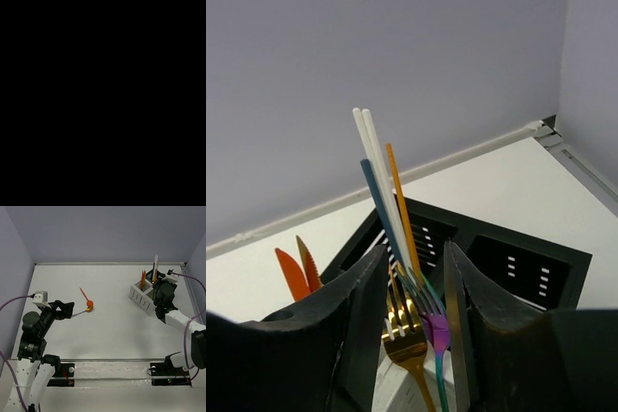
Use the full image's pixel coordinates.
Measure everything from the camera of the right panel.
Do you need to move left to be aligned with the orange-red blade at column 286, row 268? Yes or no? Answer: yes
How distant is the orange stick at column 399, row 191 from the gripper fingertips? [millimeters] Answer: 159
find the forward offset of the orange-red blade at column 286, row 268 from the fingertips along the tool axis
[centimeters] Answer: 4.2
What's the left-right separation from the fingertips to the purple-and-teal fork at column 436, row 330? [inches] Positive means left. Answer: -0.4
